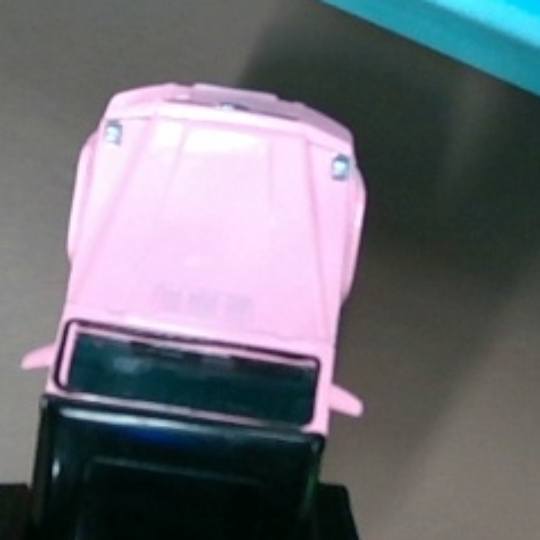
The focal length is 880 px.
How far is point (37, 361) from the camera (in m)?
0.196
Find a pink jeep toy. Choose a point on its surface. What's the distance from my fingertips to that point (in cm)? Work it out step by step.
Where the fingertips would meet: pixel (169, 532), depth ~ 16.4 cm
Pink jeep toy: pixel (214, 230), depth ~ 14.3 cm
Forward = object depth - fingertip depth = 14.3 - 16.4 = -2.1 cm
Right of the fingertips ~ 0.9 cm
Down from the fingertips ~ -5.7 cm
Distance = sqrt(forward**2 + right**2 + down**2) = sqrt((-2.1)**2 + 0.9**2 + (-5.7)**2) = 6.1 cm
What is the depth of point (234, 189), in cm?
14.5
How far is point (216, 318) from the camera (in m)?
0.139
